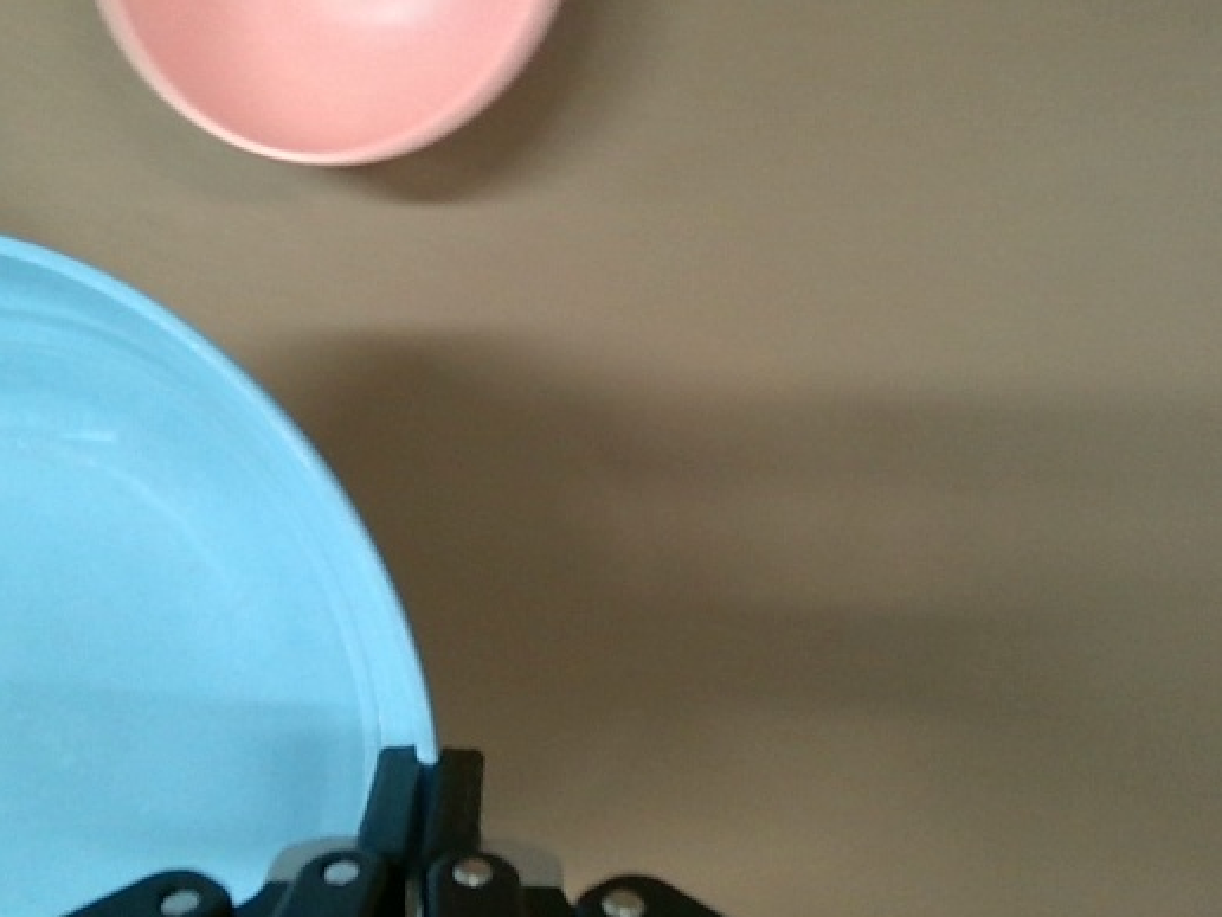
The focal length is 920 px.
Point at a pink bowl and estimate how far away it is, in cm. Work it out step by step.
Position in the image: (327, 8)
Edge pixels: (112, 33), (543, 33)
Size in the image = 543 − 112 = 431 px
Real size ≈ 12.3 cm
Distance from the camera = focal length × real size / size in the image = 920 × 12.3 / 431 = 26.3 cm
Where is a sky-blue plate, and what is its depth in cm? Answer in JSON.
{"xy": [20, 638], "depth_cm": 17.9}
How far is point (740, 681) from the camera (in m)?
0.333
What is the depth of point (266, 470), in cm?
16.4
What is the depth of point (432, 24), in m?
0.286
